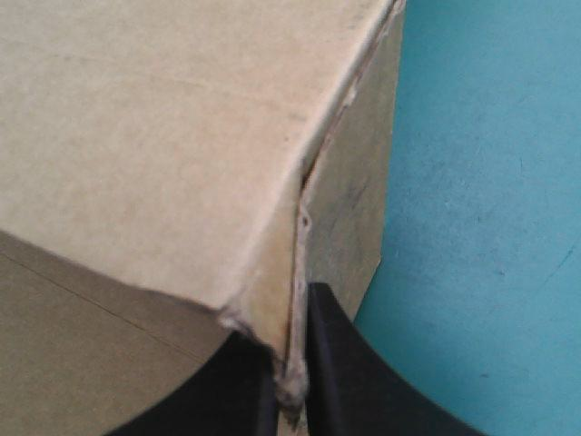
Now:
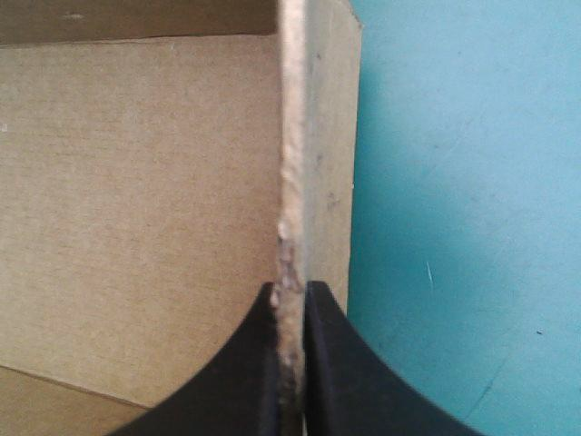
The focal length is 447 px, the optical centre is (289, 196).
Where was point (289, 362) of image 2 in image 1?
moved
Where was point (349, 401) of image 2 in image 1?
on the gripper
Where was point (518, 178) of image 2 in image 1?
out of view
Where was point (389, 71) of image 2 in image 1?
[497, 31]
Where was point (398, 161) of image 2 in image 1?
[500, 88]
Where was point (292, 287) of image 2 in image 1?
moved
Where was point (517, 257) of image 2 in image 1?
out of view
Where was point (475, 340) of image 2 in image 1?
[558, 217]
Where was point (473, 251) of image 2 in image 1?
[557, 150]
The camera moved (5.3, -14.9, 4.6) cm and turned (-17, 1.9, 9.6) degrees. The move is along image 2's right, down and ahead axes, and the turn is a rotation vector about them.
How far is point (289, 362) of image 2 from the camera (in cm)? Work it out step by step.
Match in image 1: it moved, so can't triangulate
Depth by eye: about 9.7 cm
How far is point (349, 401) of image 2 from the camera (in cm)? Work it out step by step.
Match in image 1: it moves with the camera, so can't triangulate
Depth by eye: about 6.8 cm
